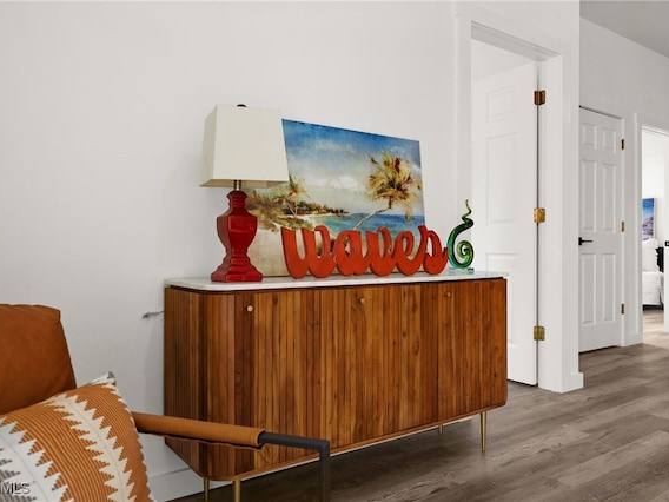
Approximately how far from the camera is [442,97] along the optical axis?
9.44 feet

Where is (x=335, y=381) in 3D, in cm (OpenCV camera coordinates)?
(0, 47, 186)

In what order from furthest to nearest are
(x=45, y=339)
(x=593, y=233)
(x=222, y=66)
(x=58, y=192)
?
1. (x=593, y=233)
2. (x=222, y=66)
3. (x=58, y=192)
4. (x=45, y=339)

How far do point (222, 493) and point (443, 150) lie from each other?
2027 mm

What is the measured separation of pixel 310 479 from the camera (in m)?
2.13

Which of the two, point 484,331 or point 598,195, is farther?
point 598,195

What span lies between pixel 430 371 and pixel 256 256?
87cm

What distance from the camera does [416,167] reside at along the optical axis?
273 cm

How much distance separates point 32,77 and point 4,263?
2.05 ft

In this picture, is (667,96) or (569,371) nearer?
(569,371)

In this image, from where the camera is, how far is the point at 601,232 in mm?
4698

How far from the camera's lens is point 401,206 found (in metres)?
2.64

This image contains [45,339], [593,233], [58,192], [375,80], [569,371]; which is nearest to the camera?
[45,339]

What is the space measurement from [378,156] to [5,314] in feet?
5.97

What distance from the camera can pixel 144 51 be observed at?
1.92 metres

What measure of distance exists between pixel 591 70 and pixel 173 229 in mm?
4195

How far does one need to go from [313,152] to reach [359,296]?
29.9 inches

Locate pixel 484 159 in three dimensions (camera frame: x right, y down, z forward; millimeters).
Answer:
(1127, -686, 3885)

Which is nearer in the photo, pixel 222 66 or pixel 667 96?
pixel 222 66

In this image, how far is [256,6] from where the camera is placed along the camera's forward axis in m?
2.19

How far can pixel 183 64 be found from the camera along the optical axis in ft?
6.57

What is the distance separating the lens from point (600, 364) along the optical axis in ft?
13.8

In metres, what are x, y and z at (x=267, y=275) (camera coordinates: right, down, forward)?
(-0.28, 0.10, 2.16)
